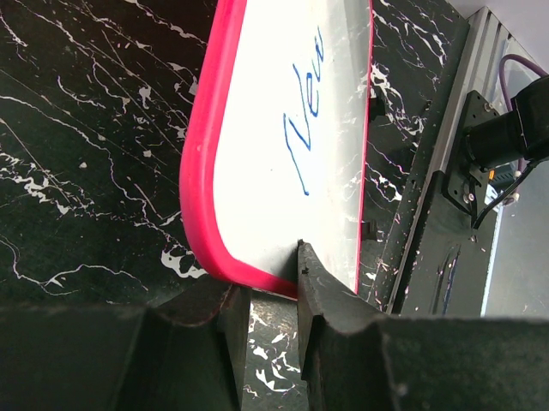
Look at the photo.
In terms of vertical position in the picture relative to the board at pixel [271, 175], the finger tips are further down.
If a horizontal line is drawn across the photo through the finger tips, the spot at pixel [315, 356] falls below it.
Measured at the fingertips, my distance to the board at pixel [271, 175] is 5 centimetres.
